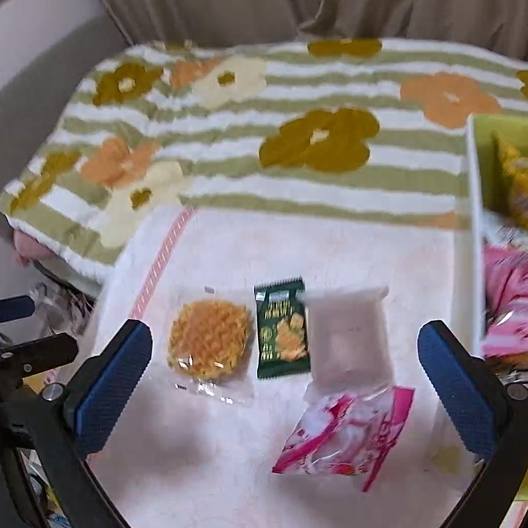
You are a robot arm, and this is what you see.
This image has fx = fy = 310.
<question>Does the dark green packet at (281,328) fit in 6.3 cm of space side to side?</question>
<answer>Yes</answer>
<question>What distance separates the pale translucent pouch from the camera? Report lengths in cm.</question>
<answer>Approximately 25 cm</answer>
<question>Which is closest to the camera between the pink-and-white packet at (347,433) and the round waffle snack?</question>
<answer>The pink-and-white packet</answer>
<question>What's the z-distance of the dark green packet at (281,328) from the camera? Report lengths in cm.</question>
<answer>Approximately 29 cm</answer>
